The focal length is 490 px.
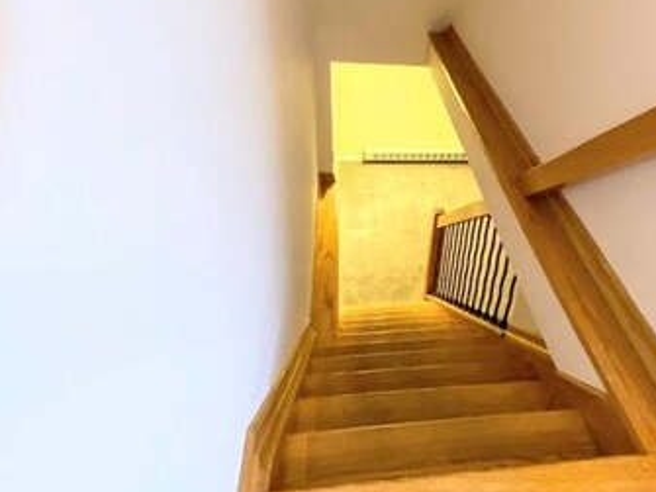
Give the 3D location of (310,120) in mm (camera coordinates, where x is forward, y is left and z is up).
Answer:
(2784, 65, 720)

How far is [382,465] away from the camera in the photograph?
121cm

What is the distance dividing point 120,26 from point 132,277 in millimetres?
225

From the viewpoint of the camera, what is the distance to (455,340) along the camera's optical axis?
8.66 feet

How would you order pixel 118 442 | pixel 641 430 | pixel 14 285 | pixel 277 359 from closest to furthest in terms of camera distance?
pixel 14 285, pixel 118 442, pixel 641 430, pixel 277 359

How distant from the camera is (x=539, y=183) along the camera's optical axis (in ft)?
4.82

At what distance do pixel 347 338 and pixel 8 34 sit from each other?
9.06 ft

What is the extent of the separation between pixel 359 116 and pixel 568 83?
357cm

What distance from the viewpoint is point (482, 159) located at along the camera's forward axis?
200 centimetres

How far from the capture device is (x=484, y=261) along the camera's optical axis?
2784mm

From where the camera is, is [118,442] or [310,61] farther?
[310,61]

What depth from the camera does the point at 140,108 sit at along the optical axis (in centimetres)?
52

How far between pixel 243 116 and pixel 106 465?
0.66 m

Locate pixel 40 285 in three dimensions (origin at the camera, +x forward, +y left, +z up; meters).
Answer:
(0.37, 0.18, -0.02)

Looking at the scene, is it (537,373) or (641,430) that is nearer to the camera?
(641,430)

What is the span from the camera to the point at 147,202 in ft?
1.77

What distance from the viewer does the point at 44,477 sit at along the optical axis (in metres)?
0.38

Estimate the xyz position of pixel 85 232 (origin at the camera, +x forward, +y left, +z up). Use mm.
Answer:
(426, 175, 15)

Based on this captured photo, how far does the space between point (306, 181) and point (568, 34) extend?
1.48 m

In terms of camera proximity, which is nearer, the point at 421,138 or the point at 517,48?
the point at 517,48

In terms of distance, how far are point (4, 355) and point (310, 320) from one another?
215 centimetres

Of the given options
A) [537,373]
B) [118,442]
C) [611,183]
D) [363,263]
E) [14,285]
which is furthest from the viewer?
[363,263]

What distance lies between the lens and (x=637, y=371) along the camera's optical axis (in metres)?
1.07
